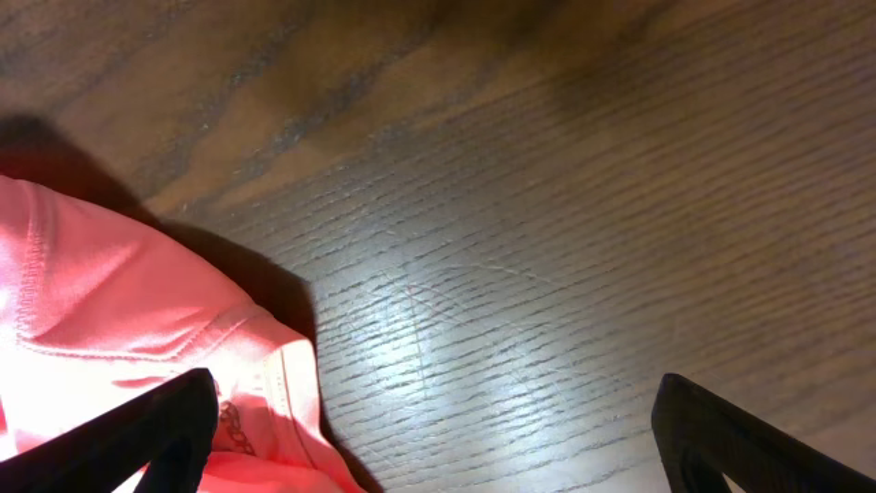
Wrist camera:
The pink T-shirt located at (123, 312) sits eleven centimetres from the gripper's fingertips.
